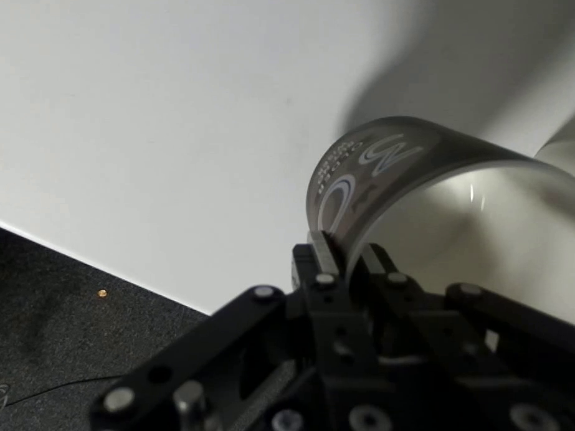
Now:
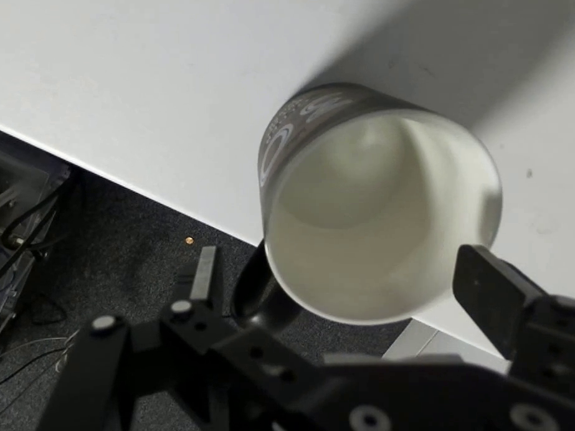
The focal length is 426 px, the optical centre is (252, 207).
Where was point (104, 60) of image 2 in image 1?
[63, 136]
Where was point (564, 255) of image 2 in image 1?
hidden
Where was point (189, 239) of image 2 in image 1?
[103, 292]
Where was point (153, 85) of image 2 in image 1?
[111, 160]
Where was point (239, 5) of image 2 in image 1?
[198, 94]
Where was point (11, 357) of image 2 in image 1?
out of view
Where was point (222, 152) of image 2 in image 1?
[175, 224]
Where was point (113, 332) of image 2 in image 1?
on the gripper
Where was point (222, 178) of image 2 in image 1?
[174, 248]
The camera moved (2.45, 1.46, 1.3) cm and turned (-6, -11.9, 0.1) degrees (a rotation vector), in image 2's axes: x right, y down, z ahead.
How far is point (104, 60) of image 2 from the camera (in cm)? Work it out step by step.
Same point in image 1: (63, 136)
Lens distortion: small
Without the rotation = (63, 136) rotated by (6, 11.9, -0.1) degrees = (158, 96)
Parallax in x = 158 - 104 = 54 px
Pixels from centre = 158 - 252 = -94 px
Depth = (focal length × move right - pixels from centre × move ahead) / parallax = (426 × 2.45 - (-94) × 1.3) / 54 = (1043.7 - (-122.2)) / 54 = 1165.9 / 54 = 21.6 cm
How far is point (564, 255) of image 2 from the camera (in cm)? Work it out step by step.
Same point in image 1: hidden, so can't triangulate
Estimated depth ≈ 27.8 cm
